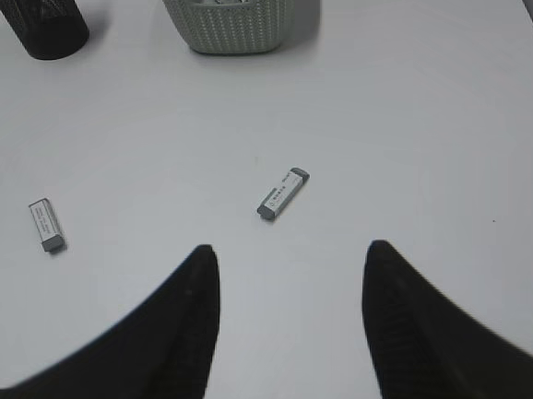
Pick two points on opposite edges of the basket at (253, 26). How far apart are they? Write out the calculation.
Physical size ≈ 13.1 cm
Opposite edges: (171, 17), (291, 17)
Size in pixels = 291 - 171 = 120 px
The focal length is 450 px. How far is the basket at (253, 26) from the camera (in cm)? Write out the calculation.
Distance from the camera = focal length · physical size / size in pixels = 450 · 13.1 / 120 = 49.1 cm
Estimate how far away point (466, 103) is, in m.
0.473
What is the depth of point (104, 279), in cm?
37.8
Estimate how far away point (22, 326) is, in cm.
35.8
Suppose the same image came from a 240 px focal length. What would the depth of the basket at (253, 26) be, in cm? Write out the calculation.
Distance from the camera = focal length · physical size / size in pixels = 240 · 13.1 / 120 = 26.2 cm
